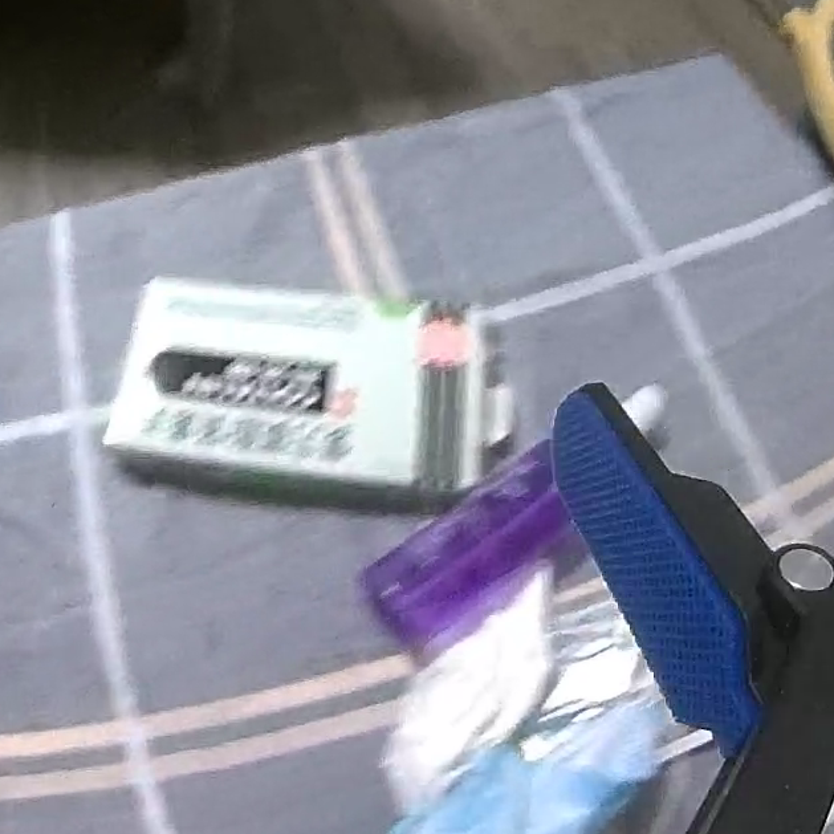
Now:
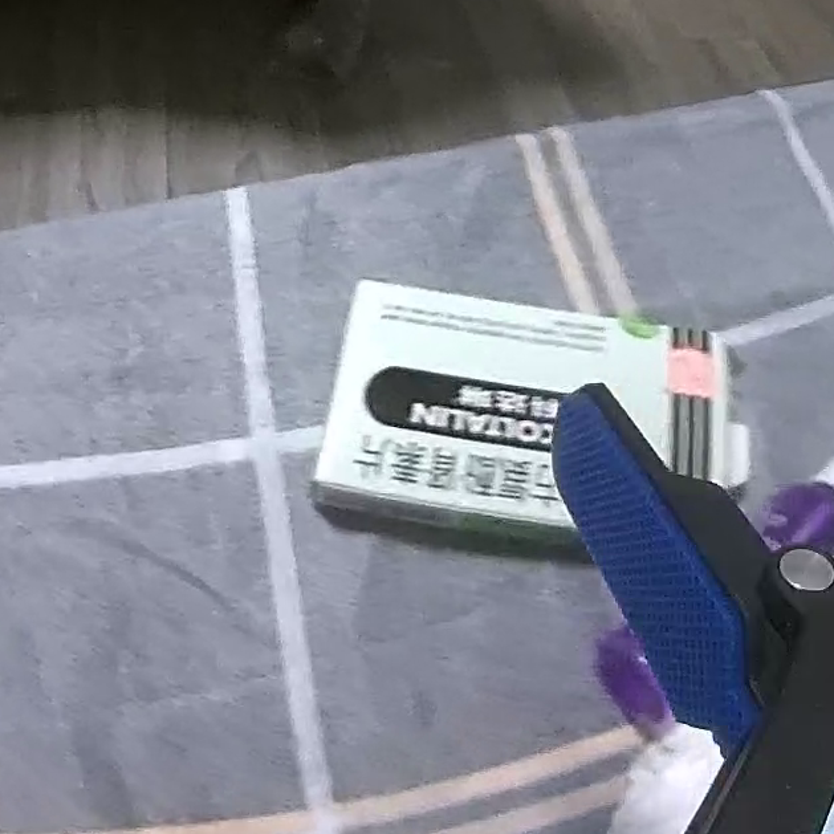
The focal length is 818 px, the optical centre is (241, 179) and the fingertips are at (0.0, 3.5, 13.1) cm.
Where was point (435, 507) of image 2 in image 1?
[210, 462]
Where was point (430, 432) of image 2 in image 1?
[203, 401]
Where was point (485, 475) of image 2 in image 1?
[251, 434]
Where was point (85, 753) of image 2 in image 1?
out of view
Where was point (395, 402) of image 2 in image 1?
[173, 377]
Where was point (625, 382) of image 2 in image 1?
[378, 357]
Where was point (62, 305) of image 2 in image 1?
out of view
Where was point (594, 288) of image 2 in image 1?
[367, 276]
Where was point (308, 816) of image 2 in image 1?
[120, 726]
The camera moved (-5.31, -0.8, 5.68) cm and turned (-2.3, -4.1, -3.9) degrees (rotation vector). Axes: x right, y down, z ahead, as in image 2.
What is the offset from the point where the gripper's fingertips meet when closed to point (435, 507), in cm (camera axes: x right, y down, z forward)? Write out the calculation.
Match in image 1: (210, 462)
Lens distortion: too large to triangulate
Depth by eye ≈ 21.2 cm
Right of the camera ≈ 5.4 cm
Down from the camera ≈ 9.2 cm
From the fingertips = (right, down, depth) - fingertips = (5.4, 9.2, 21.2) - (0.0, 3.5, 13.1) = (5.4, 5.7, 8.1) cm
Between the fingers? no
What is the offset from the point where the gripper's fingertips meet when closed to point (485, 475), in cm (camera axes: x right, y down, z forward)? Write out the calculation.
Match in image 1: (251, 434)
Lens distortion: too large to triangulate
Depth by eye ≈ 21.5 cm
Right of the camera ≈ 7.0 cm
Down from the camera ≈ 8.4 cm
From the fingertips = (right, down, depth) - fingertips = (7.0, 8.4, 21.5) - (0.0, 3.5, 13.1) = (7.0, 4.9, 8.4) cm
Between the fingers? no
